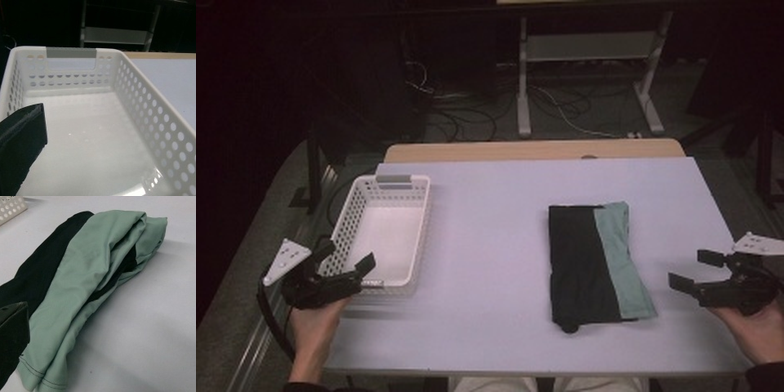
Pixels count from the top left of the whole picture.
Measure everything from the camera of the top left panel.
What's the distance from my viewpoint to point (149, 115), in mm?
The estimated depth of point (149, 115) from the camera is 231 mm.
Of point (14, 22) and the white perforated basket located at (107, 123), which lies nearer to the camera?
Of the two, point (14, 22) and the white perforated basket located at (107, 123), the one nearest the camera is the white perforated basket located at (107, 123).
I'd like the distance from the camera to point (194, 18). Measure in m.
The estimated depth of point (194, 18) from the camera is 1.485 m.
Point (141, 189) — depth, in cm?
Seen from the camera, point (141, 189) lies at a depth of 19.7 cm.
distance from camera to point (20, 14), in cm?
Point (20, 14) lies at roughly 148.6 cm from the camera.
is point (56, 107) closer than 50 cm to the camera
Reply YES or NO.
YES
